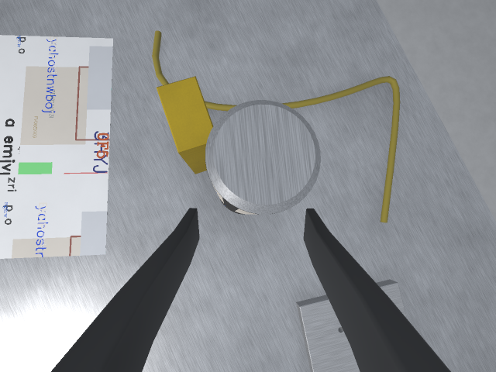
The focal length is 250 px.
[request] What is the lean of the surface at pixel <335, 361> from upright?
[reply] 90°
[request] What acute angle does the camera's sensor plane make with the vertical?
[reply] 82°
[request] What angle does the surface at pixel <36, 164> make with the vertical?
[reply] 90°
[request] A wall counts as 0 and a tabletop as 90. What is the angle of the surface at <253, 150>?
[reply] 90°
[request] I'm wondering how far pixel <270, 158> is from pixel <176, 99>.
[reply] 9 centimetres
